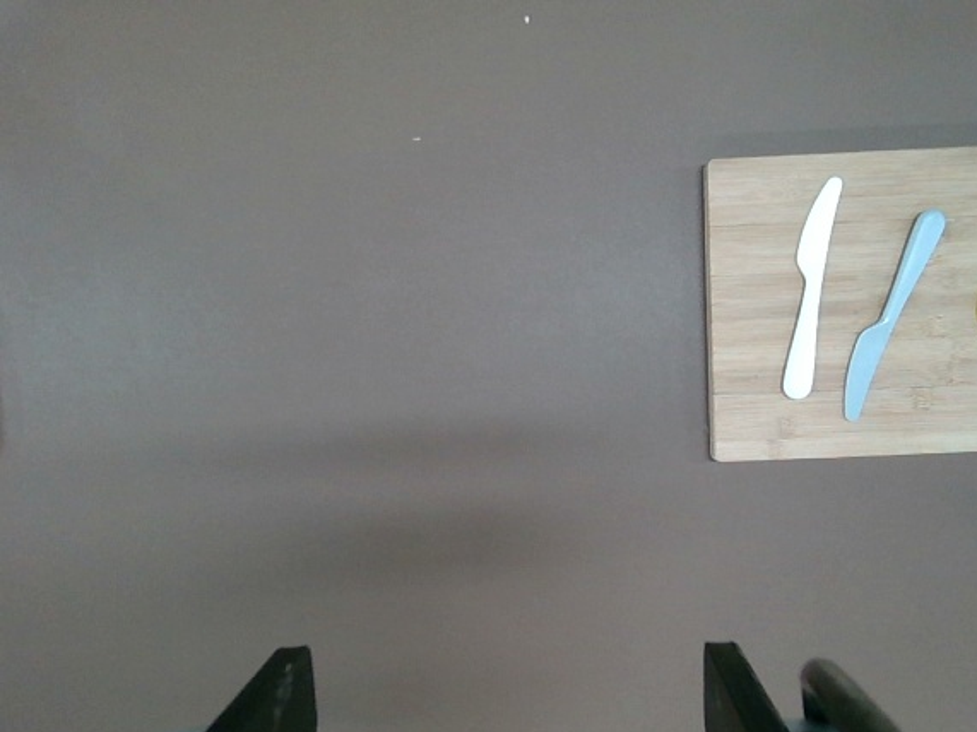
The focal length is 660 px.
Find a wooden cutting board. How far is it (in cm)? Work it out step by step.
Position in the image: (753, 394)
Opposite edges: (896, 151), (907, 455)
Apparent span = √((907 − 896)² + (455 − 151)²) = 304 px
Physical span ≈ 23.8 cm
Depth = focal length × physical span ÷ apparent span = 660 × 23.8 ÷ 304 = 51.7 cm
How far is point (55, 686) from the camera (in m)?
0.58
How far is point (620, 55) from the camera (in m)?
0.52
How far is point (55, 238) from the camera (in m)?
0.54
